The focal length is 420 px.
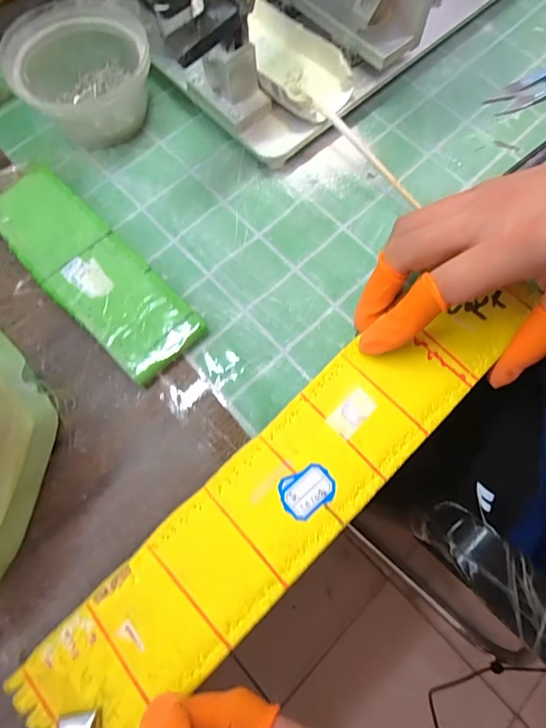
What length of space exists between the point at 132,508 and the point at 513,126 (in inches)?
15.41

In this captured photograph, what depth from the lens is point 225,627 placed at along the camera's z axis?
0.214 meters

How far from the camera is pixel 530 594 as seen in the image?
26.9cm

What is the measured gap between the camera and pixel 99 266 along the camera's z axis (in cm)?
27.9

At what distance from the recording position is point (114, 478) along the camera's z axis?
25.7cm

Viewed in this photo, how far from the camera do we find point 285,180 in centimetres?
30.8

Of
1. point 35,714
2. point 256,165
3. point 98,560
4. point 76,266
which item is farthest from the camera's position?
point 256,165

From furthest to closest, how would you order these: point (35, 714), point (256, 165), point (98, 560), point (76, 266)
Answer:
1. point (256, 165)
2. point (76, 266)
3. point (98, 560)
4. point (35, 714)

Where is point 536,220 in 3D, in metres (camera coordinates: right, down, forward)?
(0.124, -0.068, 0.191)

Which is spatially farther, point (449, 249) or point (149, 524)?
point (149, 524)

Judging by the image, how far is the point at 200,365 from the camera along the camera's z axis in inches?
10.68

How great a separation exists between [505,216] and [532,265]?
2.7 centimetres

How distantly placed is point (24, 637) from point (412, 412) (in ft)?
0.791

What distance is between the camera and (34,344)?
0.279m

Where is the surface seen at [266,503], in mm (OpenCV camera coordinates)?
(-3, 73, 226)

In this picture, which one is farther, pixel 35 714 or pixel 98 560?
pixel 98 560

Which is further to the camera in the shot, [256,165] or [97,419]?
[256,165]

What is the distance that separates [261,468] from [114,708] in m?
0.125

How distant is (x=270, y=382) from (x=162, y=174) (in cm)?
18.2

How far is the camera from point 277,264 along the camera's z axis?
292 millimetres

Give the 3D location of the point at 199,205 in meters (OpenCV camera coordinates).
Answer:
(-0.054, -0.117, 0.303)

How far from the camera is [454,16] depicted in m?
0.333

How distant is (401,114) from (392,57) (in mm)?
41
